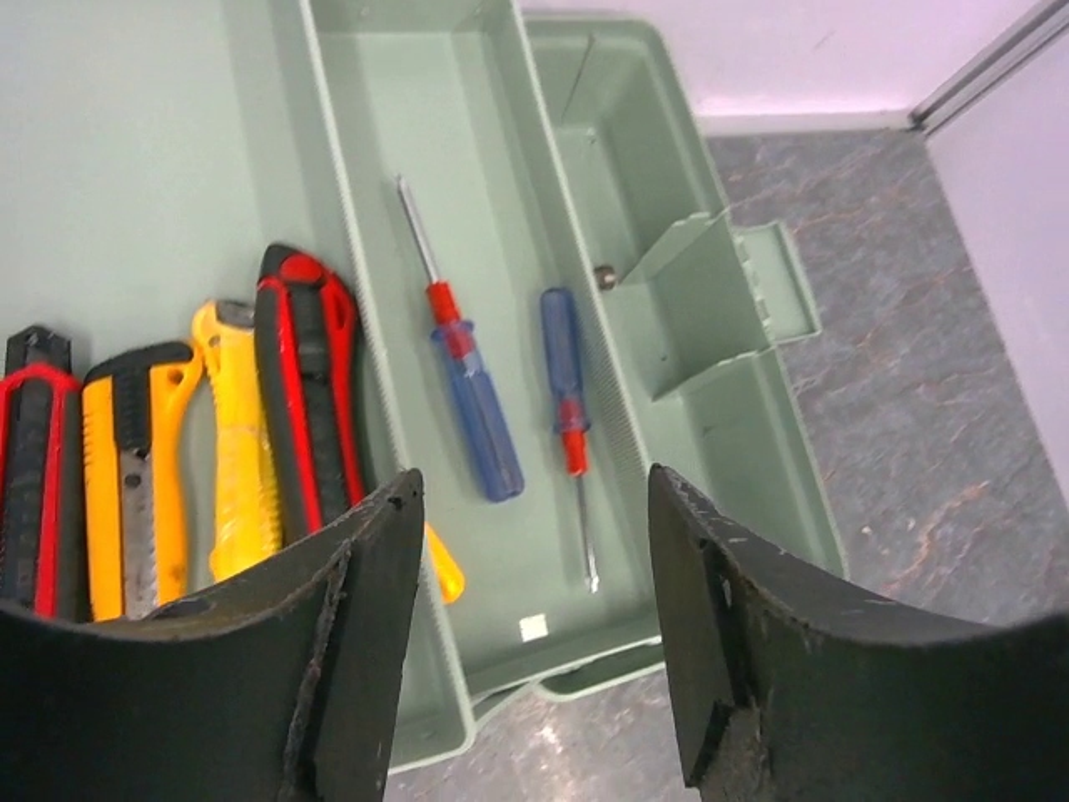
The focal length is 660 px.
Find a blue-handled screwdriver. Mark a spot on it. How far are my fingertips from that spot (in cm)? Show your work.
Where the fingertips would meet: pixel (535, 489), depth ≈ 14.9 cm
Blue-handled screwdriver: pixel (485, 426), depth ≈ 33.1 cm
Forward = object depth − fingertip depth = 33.1 − 14.9 = 18.2 cm
Right of the fingertips ≈ -2.8 cm
Down from the fingertips ≈ -0.8 cm
Distance = √(forward² + right² + down²) = √(18.2² + (-2.8)² + (-0.8)²) = 18.4 cm
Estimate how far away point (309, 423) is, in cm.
24.5
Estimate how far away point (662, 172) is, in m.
0.498
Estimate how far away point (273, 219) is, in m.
0.280
